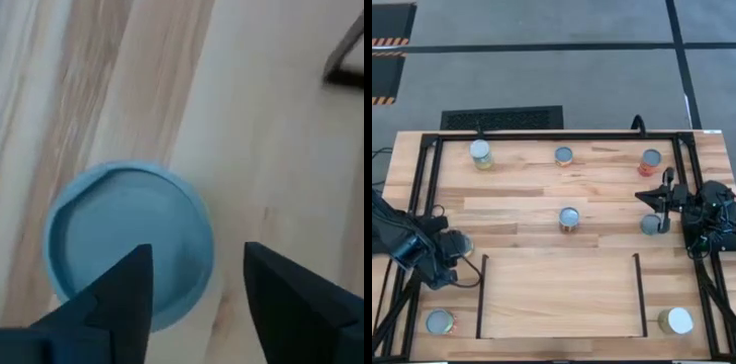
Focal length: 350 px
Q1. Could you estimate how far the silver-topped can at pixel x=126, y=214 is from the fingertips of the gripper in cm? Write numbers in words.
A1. five centimetres

